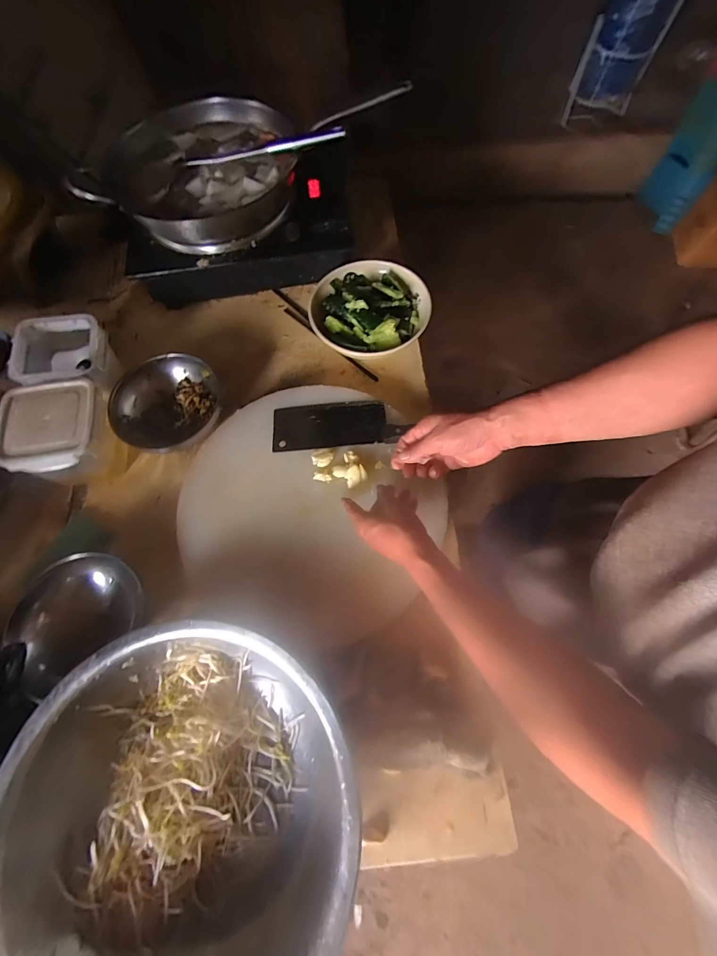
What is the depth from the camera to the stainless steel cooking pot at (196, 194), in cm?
66.8
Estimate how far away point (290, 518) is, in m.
0.512
